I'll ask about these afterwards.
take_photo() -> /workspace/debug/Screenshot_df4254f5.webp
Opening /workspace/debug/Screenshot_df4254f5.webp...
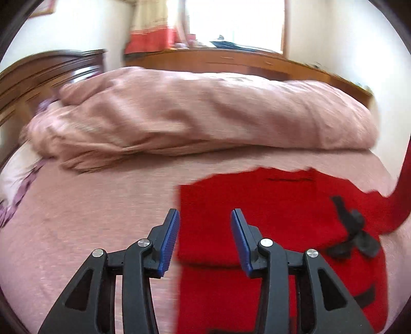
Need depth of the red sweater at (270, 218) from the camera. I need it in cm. 25.4 cm
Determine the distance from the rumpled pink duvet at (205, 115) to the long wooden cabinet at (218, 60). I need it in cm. 180.6 cm
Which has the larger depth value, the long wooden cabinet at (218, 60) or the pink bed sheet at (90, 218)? the long wooden cabinet
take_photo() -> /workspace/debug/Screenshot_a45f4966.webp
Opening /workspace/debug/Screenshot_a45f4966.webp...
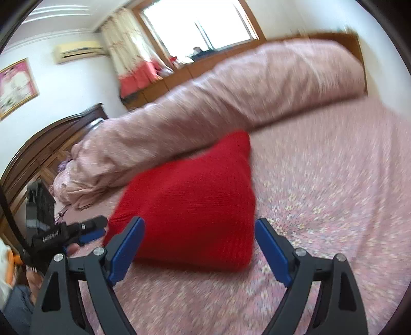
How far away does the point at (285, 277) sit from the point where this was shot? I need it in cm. 6.0 cm
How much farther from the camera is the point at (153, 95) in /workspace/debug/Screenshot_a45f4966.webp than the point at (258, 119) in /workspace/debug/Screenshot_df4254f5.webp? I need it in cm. 165.1 cm
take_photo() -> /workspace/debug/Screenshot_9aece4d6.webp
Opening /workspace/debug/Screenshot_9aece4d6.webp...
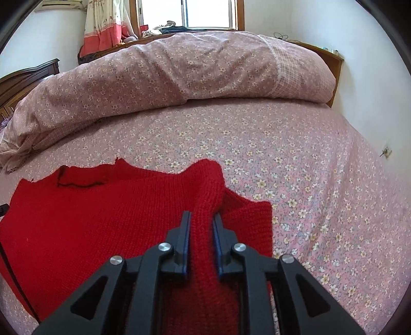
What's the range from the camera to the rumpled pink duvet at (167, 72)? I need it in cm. 25.4 cm
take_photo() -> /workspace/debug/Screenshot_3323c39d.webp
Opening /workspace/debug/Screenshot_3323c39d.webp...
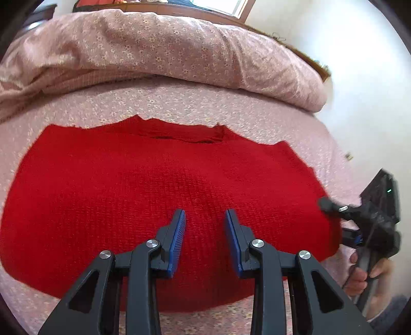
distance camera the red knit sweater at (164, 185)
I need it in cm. 13.9 cm
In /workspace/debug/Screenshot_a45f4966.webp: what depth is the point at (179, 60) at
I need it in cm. 189.0 cm
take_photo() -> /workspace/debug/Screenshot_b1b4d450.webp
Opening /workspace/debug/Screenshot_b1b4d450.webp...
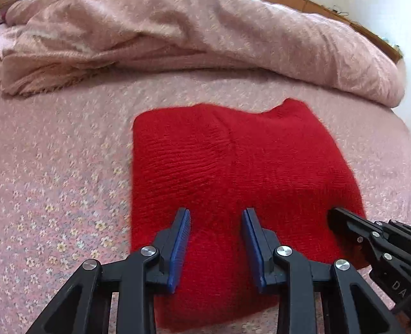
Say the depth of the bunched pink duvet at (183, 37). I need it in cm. 27.8 cm
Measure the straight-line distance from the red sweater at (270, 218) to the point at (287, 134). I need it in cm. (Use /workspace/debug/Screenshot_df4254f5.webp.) 24.2 cm
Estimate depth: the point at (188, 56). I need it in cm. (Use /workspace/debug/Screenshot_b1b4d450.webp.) 31.8 cm
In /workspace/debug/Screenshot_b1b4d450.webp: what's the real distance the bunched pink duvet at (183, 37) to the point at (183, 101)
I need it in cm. 11.4 cm
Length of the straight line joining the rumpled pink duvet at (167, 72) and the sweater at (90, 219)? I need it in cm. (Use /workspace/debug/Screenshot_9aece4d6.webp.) 28.1 cm
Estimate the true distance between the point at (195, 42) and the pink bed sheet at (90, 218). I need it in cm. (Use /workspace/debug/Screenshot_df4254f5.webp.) 228.1 cm
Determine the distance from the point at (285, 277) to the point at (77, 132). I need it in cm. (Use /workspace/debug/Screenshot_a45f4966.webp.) 194.1 cm
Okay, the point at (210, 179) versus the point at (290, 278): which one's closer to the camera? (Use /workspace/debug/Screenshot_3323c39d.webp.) the point at (290, 278)
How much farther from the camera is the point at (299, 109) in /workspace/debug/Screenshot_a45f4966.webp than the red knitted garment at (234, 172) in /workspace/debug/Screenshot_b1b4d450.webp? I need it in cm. 16.9 cm
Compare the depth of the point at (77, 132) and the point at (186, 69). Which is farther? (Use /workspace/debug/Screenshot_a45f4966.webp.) the point at (186, 69)
